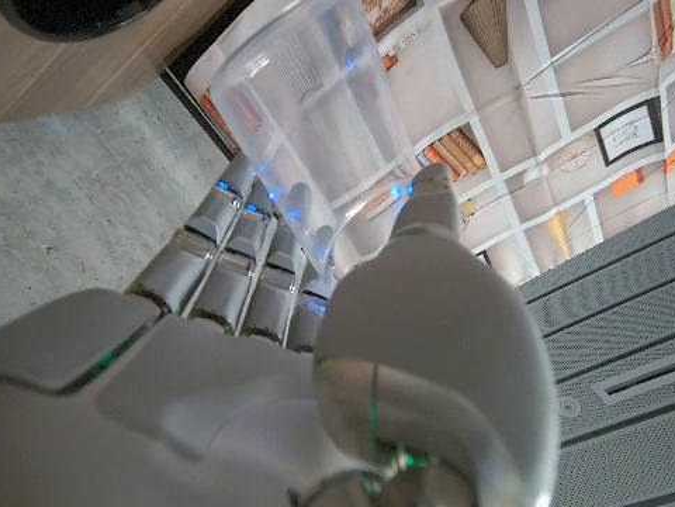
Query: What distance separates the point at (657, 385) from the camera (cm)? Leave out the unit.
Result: 113.2
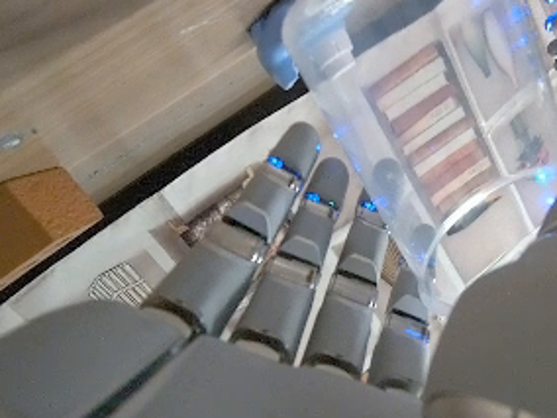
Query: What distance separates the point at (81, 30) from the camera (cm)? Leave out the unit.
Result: 18.3
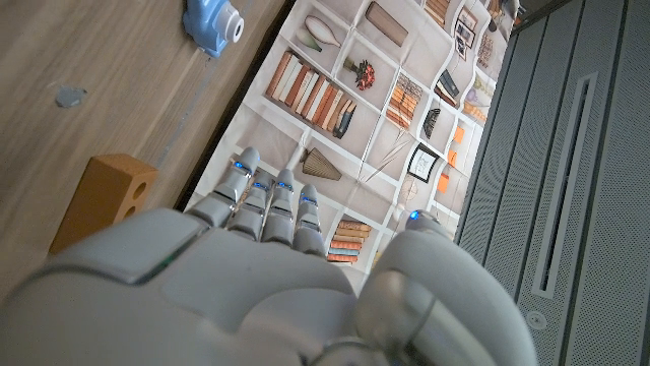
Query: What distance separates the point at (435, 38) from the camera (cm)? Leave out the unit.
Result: 82.0
